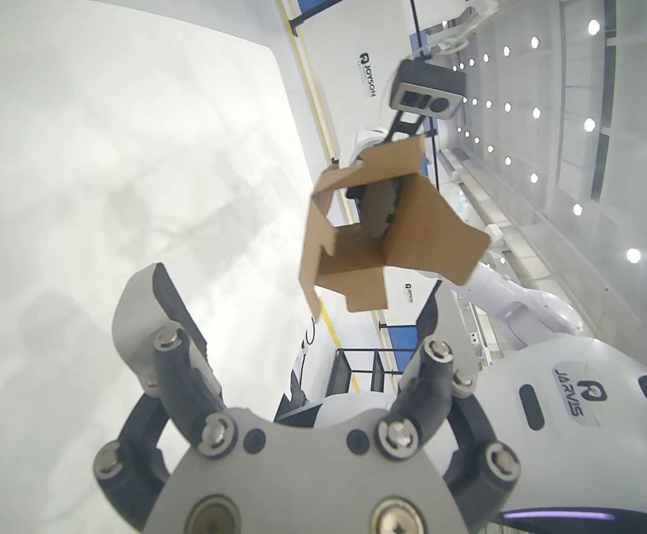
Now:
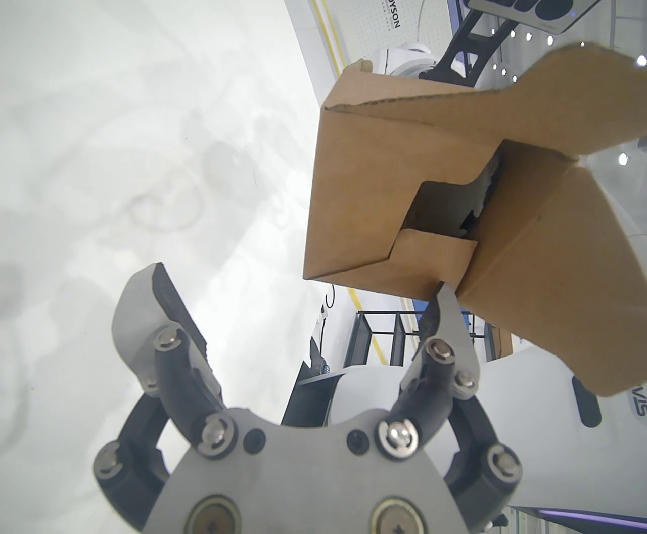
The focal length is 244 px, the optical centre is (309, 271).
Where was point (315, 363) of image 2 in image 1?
[295, 397]
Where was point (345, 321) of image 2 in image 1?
[325, 358]
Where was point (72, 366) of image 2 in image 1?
[108, 358]
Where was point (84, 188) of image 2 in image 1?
[133, 219]
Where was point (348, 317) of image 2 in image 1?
[328, 355]
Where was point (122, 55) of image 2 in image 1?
[165, 122]
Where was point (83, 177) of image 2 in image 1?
[133, 210]
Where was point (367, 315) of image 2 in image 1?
[346, 353]
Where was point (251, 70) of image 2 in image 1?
[256, 134]
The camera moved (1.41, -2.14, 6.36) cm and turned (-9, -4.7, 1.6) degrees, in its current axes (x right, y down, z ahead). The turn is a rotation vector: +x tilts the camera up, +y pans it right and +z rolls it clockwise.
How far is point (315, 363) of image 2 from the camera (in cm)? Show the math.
Same point in image 1: (295, 397)
Lens distortion: small
Corrected for the turn = (295, 397) rotated by (9, 4.7, -1.6) degrees = (318, 352)
Parallax in y = 352 - 363 = -11 px
Pixels from centre = 352 - 271 = 81 px
Depth = (focal length * move down - pixels from centre * move ahead) / parallax = (244 * (-2.14) - 81 * 6.36) / (-11) = (-522.16 - 515.16) / (-11) = -1037.32 / (-11) = 94.3 cm
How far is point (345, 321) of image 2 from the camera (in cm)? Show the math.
Same point in image 1: (325, 358)
Lens distortion: small
Corrected for the turn = (325, 358) rotated by (9, 4.7, -1.6) degrees = (346, 317)
Parallax in y = 317 - 321 = -4 px, too small to triangulate
Depth by eye ≈ 218.6 cm
